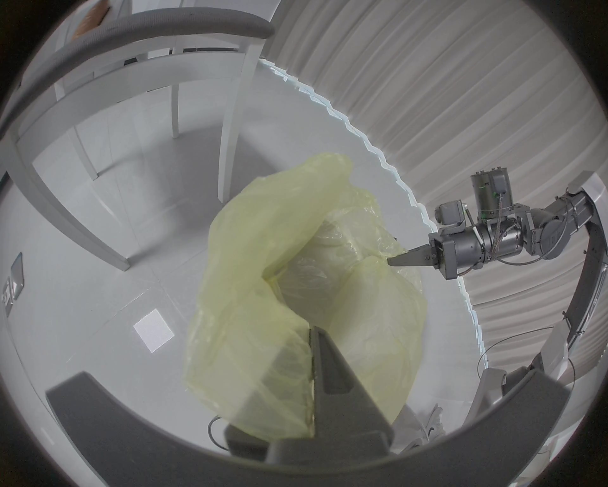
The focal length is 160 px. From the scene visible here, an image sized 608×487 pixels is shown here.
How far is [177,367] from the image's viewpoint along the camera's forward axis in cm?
26.1

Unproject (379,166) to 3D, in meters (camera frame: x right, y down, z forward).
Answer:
(0.558, -0.588, 1.091)

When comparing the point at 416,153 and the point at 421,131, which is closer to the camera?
the point at 421,131

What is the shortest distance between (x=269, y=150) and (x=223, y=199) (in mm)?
336

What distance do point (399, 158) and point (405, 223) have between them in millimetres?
551

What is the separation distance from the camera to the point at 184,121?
19.44 inches

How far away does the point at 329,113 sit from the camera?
1.104 meters

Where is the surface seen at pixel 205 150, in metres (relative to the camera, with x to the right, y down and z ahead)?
(-0.365, -0.349, 0.495)

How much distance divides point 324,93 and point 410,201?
1.162 metres

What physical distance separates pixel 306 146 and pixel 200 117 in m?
0.525

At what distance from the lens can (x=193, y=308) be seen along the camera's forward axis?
334mm

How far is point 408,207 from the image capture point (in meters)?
1.061

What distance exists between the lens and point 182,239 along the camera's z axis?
37.4 centimetres

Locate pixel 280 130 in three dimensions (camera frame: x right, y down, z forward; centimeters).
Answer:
(-12.2, -58.0, 72.5)

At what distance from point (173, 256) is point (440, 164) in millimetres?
1525

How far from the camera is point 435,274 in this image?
0.960 metres

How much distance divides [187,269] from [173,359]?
0.222 meters

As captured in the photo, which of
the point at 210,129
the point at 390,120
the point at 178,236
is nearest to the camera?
the point at 178,236

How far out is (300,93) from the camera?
1078 mm

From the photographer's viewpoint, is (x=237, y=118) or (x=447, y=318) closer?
(x=237, y=118)

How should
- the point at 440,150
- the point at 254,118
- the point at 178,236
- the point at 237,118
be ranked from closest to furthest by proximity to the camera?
the point at 237,118
the point at 178,236
the point at 254,118
the point at 440,150

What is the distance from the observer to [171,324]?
0.294m

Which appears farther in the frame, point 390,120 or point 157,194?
point 390,120
